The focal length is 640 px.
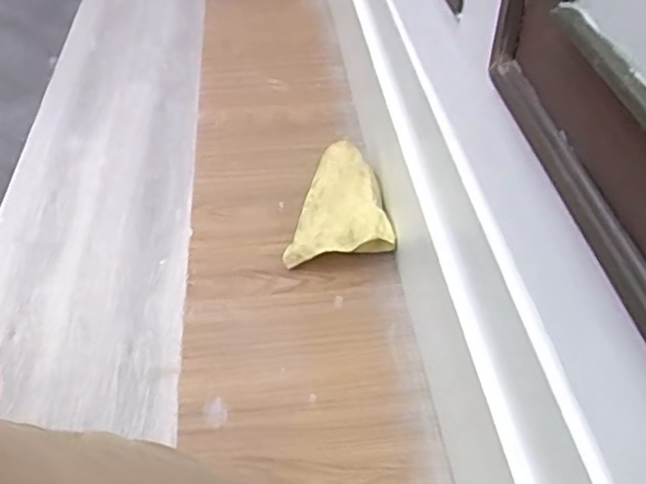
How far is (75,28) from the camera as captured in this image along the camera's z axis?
4.654 ft

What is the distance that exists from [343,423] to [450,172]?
308 mm

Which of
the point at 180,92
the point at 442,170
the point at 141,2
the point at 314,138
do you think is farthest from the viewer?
the point at 141,2

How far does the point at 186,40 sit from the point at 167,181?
43.7 cm

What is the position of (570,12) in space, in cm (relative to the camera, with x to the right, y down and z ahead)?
(14.1, -13.1, 36.3)

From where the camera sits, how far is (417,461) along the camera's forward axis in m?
0.689

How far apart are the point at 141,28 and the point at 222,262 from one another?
770mm

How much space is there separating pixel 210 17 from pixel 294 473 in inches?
42.86

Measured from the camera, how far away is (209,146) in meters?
1.143

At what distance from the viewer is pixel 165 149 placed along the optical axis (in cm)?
113.8

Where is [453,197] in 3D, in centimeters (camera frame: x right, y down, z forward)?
(13.4, -4.5, 64.9)

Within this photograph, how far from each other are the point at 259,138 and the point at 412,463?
0.647 m

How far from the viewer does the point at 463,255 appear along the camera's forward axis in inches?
24.79

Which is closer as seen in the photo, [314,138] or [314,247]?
[314,247]

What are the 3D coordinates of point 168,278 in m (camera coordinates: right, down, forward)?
(-0.218, 0.052, 0.899)

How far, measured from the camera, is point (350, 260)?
35.44 inches

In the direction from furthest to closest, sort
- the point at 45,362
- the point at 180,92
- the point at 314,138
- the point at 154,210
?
1. the point at 180,92
2. the point at 314,138
3. the point at 154,210
4. the point at 45,362

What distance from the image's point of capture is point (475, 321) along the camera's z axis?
2.006ft

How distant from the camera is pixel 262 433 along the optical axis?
2.362ft

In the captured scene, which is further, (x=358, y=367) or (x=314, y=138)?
(x=314, y=138)

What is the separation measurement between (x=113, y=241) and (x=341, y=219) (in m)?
0.339

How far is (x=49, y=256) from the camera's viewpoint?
858 mm

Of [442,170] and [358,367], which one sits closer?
[442,170]
